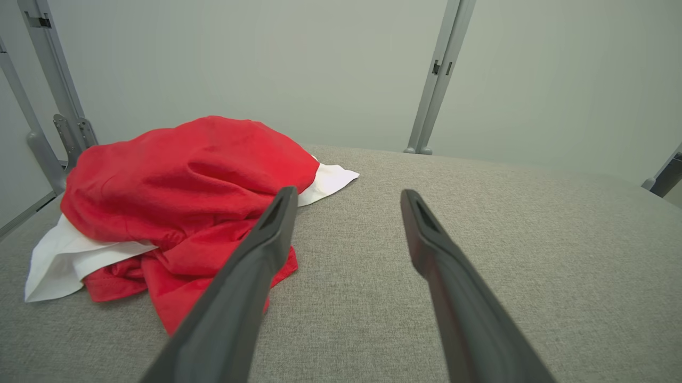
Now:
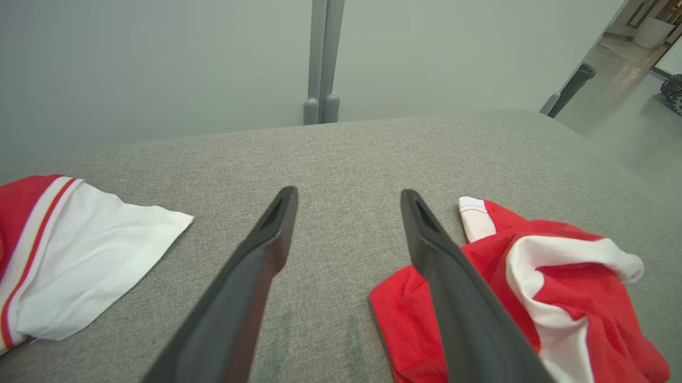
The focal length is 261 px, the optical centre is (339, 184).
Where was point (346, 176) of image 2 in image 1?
[452, 178]
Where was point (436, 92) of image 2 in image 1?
[520, 160]
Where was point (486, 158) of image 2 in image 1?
[565, 192]
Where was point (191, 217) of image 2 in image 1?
[357, 175]
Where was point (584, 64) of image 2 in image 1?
[678, 153]
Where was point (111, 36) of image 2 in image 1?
[292, 86]
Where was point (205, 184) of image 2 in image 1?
[361, 164]
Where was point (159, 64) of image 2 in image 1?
[313, 107]
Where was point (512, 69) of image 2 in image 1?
[598, 149]
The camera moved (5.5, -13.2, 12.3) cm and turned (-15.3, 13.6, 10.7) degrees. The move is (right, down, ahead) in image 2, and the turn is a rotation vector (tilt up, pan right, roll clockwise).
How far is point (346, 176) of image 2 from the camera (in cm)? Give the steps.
Same point in image 1: (452, 178)
Lens distortion: small
Without the rotation = (452, 178) rotated by (15.3, -13.6, -10.7) degrees = (379, 94)
Disparity in y = 94 − 176 = -82 px
Pixels from centre = 94 − 184 = -90 px
Depth = (focal length × move down − pixels from centre × move ahead) ÷ disparity = (261 × (-13.2) − (-90) × 12.3) ÷ (-82) = (-3445.2 − (-1107)) ÷ (-82) = -2338.2 ÷ (-82) = 28.5 cm
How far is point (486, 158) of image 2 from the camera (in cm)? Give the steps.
Same point in image 1: (565, 192)
Lens distortion: too large to triangulate
Depth by eye ≈ 35.2 cm
